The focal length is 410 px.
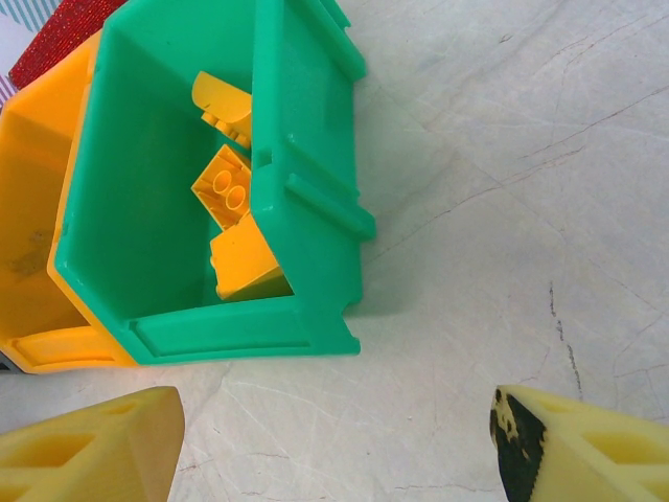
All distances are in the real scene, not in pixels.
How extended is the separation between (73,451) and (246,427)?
141mm

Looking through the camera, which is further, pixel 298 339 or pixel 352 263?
pixel 352 263

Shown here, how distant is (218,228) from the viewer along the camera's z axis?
23.8 centimetres

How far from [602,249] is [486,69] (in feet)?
0.304

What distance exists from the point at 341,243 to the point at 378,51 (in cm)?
11.5

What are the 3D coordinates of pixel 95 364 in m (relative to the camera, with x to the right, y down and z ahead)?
(-0.129, 0.062, 0.225)

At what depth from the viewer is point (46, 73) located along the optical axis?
24.9cm

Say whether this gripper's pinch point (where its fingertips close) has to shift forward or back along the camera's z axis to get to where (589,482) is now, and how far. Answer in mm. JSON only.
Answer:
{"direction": "back", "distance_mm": 34}

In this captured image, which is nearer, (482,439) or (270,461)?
(482,439)

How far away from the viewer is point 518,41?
17.5 cm

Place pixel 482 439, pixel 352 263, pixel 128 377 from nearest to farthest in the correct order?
pixel 482 439, pixel 352 263, pixel 128 377

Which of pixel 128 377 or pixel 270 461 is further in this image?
pixel 128 377

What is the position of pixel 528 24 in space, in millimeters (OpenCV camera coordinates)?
(85, -98, 175)

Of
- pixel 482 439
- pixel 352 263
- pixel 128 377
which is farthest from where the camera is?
pixel 128 377

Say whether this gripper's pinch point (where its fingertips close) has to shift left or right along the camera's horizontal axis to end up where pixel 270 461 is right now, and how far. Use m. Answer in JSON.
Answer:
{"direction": "left", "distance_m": 0.029}

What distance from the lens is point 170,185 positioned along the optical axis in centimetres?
22.5

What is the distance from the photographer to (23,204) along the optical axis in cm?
27.2

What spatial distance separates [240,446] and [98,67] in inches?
7.98

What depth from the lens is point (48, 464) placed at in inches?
2.77

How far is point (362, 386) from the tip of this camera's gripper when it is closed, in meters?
0.085

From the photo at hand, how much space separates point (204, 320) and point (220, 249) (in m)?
0.036

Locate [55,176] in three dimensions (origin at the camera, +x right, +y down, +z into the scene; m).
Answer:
(-0.192, -0.053, 0.285)

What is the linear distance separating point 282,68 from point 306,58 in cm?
3.1

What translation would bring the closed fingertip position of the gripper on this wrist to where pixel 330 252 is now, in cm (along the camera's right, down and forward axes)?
(-0.1, -3.5, 6.3)

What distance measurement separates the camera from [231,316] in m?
0.163

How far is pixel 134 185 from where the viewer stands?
20.6cm

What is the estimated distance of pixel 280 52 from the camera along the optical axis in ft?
0.461
